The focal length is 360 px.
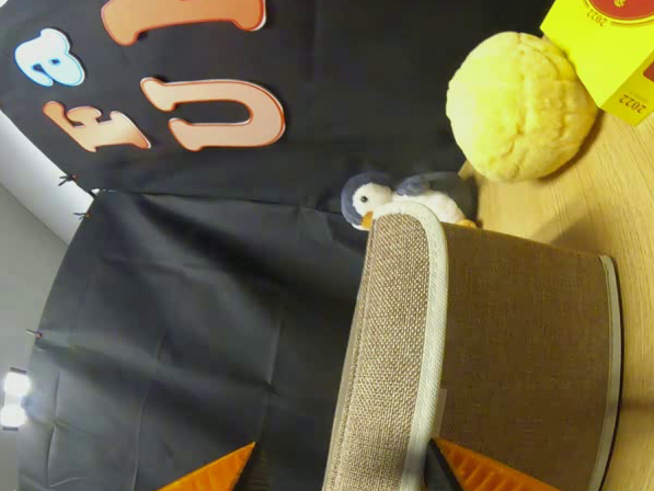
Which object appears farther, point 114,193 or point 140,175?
point 114,193

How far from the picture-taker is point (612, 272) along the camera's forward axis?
19.6 centimetres

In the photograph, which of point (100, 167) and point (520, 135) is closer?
point (520, 135)

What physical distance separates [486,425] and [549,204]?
27.2 cm

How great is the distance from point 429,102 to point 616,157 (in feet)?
1.454

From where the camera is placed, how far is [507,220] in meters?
0.410

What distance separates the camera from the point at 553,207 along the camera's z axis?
30.7 centimetres

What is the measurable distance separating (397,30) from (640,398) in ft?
1.917

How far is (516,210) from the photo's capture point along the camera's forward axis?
39.2 cm

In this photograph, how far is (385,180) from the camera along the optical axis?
53.4 cm

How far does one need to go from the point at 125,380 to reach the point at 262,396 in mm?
442

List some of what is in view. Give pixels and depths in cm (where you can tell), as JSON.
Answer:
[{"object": "dark cloth wall", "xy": [158, 328], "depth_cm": 97.5}, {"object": "storage box", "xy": [524, 350], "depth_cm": 16.9}, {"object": "small penguin toy", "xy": [410, 189], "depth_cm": 50.8}, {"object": "yellow bun-shaped ball", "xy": [519, 110], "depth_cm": 23.7}, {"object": "yellow carton", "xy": [634, 22]}]

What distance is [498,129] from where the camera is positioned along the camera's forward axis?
0.844 ft

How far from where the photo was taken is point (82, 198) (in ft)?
4.811

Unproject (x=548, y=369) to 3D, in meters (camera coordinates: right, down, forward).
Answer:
(0.126, 0.076, 0.164)

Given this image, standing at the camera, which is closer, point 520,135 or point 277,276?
point 520,135

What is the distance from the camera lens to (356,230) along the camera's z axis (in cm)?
104.5

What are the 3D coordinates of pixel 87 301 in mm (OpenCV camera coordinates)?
(-837, 187, 1037)
